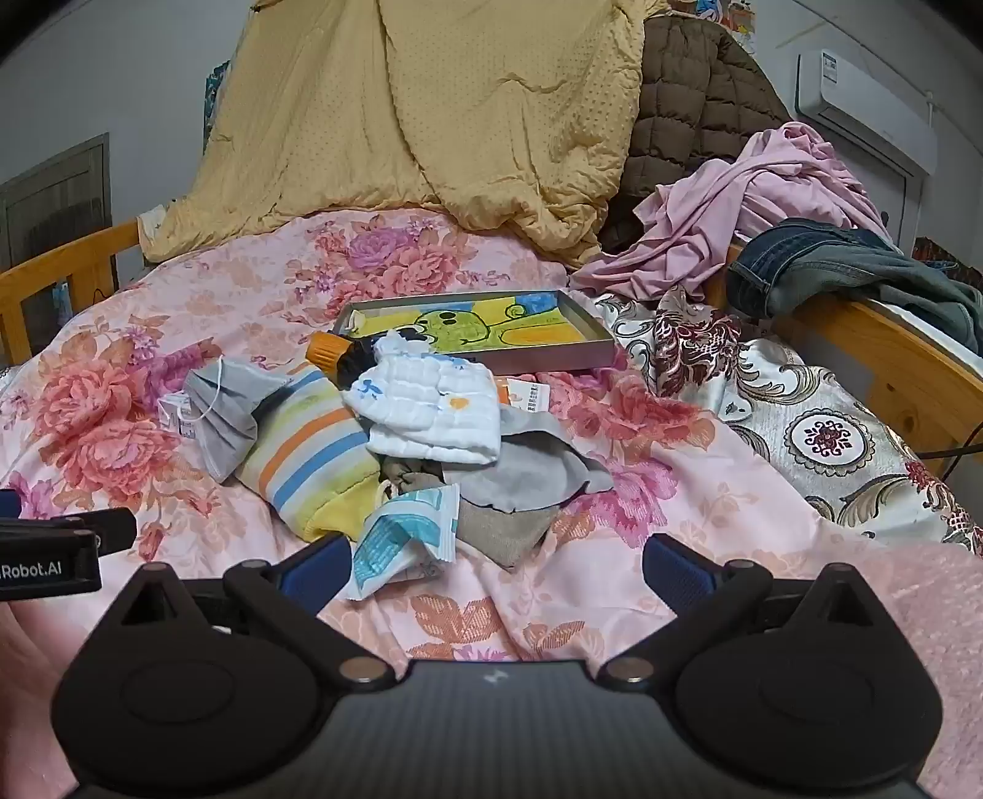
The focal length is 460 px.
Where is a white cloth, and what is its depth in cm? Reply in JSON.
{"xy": [431, 406], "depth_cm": 35.5}
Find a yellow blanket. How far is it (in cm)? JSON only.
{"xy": [496, 112], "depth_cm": 96.3}
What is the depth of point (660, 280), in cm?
62.8
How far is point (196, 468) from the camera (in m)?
0.335
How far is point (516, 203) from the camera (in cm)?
81.3
